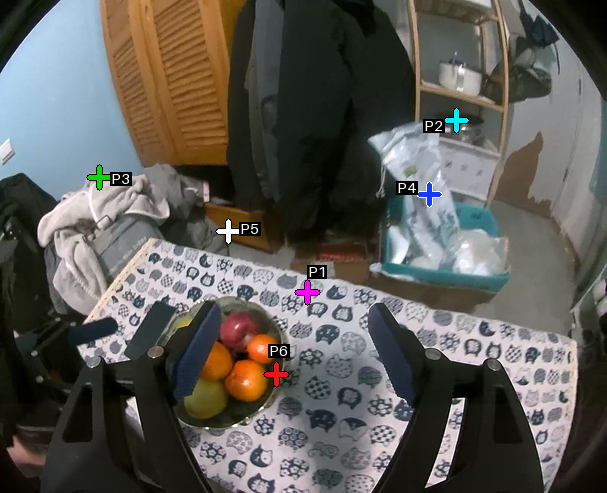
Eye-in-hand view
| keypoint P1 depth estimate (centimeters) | 44 |
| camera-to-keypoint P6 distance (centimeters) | 32 |
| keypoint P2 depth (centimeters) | 58 |
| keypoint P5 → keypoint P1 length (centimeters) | 71 |
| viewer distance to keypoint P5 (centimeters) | 105 |
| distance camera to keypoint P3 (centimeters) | 59 |
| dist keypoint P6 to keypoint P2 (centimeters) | 90 |
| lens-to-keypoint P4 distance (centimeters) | 51 |
